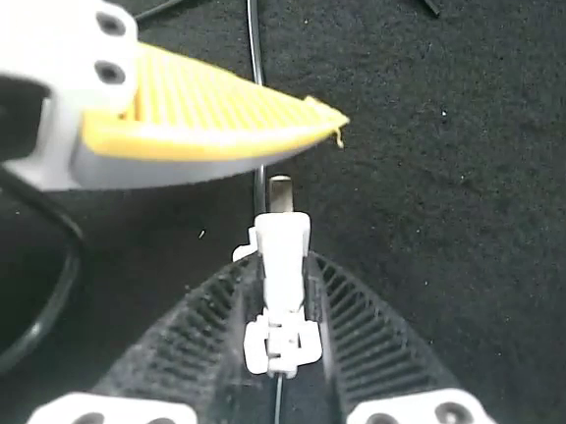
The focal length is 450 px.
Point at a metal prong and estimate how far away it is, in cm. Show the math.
Position in the image: (280, 185)
Edge pixels: (279, 175), (281, 211)
Apparent size = √((281 - 279)² + (211 - 175)²) = 36 px
Actual size ≈ 1.1 cm
Distance = focal length · actual size / apparent size = 450 · 1.1 / 36 = 13.8 cm
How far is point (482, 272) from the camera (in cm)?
20.3
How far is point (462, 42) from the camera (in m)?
0.216
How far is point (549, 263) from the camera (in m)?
0.208
